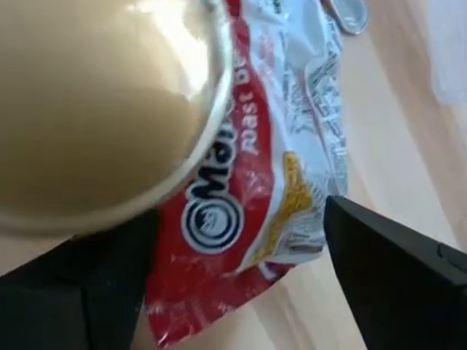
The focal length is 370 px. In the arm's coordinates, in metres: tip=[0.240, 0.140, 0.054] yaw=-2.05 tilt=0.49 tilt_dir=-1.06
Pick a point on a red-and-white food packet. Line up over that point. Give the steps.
Red-and-white food packet: at (242, 230)
Where the gripper would land: (245, 210)
Gap right in the image ~ -0.006 m
Gap up in the image ~ -0.003 m
Image right, in the arm's axes = (cos(yaw), sin(yaw)) = (cos(-2.05), sin(-2.05)) = (-0.461, -0.887)
Image up, in the arm's axes = (-sin(yaw), cos(yaw)) = (0.887, -0.461)
Move = gap right * image right + gap up * image up = -0.006 * (-0.461, -0.887) + (-0.003) * (0.887, -0.461) = (0.000, 0.007) m
Target = tip + move = (0.240, 0.140) + (0.000, 0.007) = (0.240, 0.147) m
Distance to move = sqrt(0.000**2 + 0.007**2) = 0.007 m
Lined up before the move (within 0.02 m)? 0.007 < 0.02, so yes
